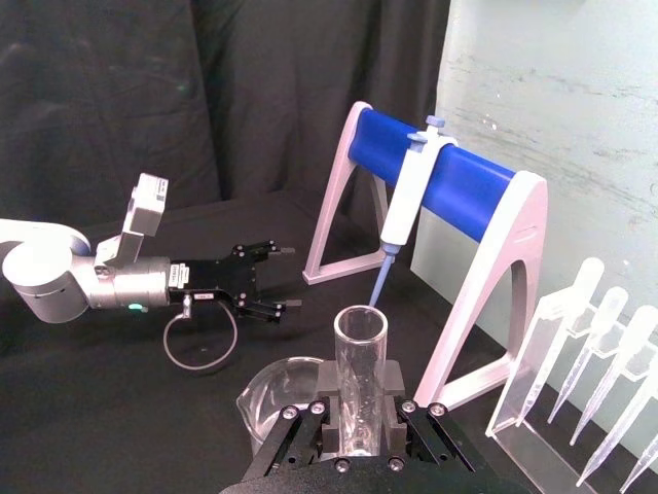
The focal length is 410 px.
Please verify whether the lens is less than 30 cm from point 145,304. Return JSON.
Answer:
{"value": false}
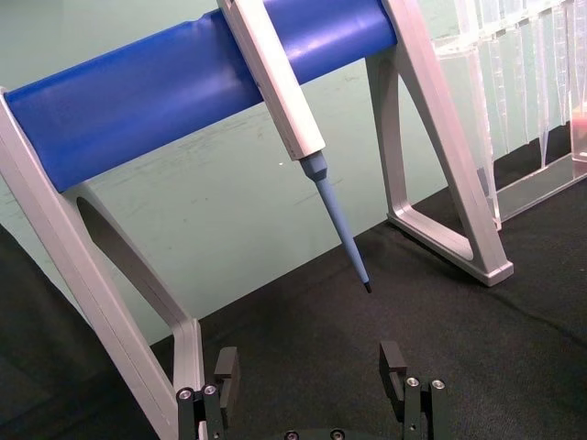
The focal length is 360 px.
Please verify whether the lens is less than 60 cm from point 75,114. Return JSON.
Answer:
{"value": true}
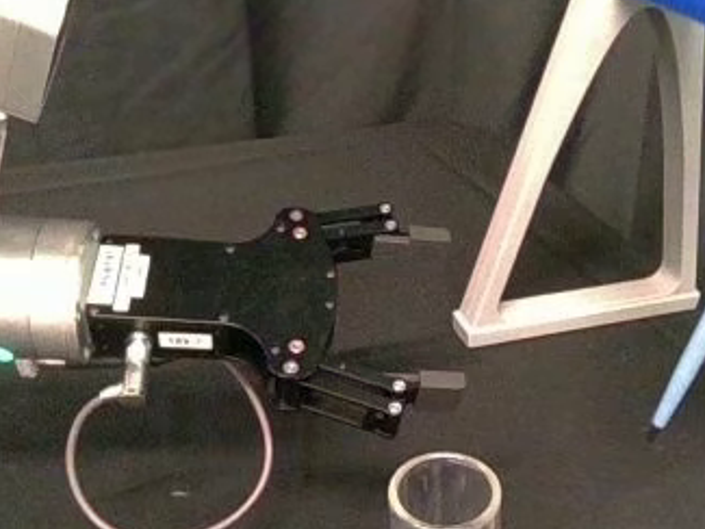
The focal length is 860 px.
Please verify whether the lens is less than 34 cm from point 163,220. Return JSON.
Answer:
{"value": false}
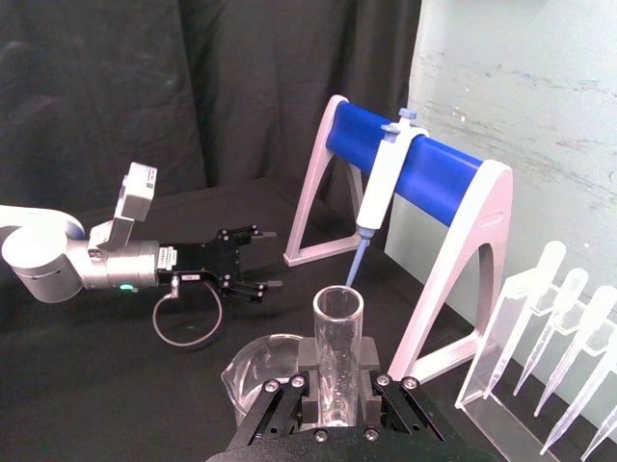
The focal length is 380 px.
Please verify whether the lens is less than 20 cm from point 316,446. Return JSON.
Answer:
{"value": true}
